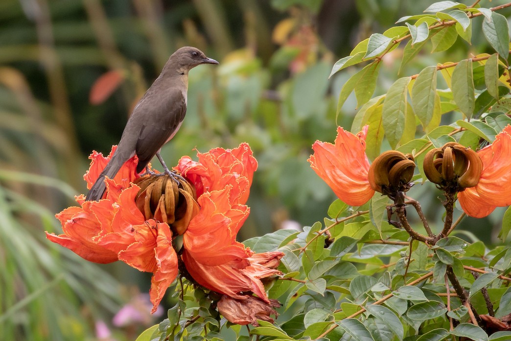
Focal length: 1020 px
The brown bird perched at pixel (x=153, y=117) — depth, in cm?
I'd estimate 114.3 cm.
